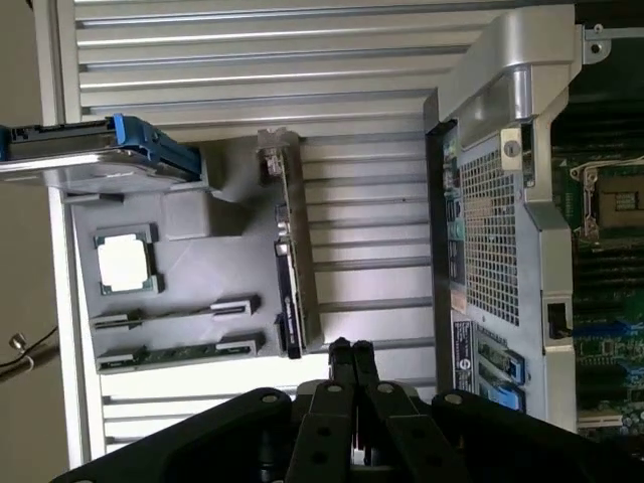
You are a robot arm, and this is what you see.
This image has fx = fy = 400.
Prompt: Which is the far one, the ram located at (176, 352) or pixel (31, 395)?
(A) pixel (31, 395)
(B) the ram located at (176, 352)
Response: A

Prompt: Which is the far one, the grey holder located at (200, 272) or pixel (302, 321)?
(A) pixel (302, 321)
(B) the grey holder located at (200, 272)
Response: B

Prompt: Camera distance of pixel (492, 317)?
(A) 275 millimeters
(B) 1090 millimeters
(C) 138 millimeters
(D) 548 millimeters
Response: A

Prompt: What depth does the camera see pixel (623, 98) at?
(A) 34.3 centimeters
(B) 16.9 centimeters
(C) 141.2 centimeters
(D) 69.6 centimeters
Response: A

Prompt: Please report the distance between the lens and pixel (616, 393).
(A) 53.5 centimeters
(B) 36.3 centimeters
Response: B

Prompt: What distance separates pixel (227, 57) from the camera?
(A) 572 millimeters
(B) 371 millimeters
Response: B

